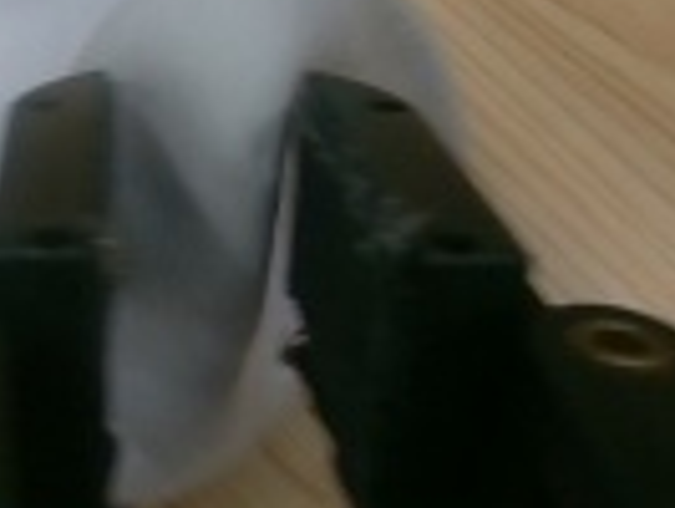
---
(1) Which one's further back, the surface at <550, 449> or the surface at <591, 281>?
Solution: the surface at <591, 281>
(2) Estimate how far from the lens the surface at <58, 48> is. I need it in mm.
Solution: 161 millimeters
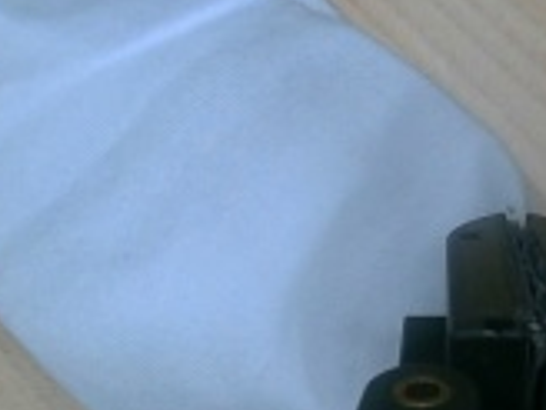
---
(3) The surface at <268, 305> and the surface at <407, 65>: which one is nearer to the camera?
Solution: the surface at <268, 305>
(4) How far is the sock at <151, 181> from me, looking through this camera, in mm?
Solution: 153 millimeters
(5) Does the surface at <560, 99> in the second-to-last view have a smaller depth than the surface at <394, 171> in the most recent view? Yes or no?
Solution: no
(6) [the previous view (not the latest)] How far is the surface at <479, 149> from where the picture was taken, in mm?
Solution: 176 millimeters
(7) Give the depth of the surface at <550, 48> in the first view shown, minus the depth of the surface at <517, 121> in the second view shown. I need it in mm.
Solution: 29 millimeters
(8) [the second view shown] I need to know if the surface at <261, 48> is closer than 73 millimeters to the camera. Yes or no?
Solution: no
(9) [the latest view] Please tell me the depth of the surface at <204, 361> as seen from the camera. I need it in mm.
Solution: 132 millimeters
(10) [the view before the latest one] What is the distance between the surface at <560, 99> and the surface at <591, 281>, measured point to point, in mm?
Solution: 28 millimeters
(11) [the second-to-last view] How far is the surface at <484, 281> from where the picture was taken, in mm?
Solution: 79 millimeters
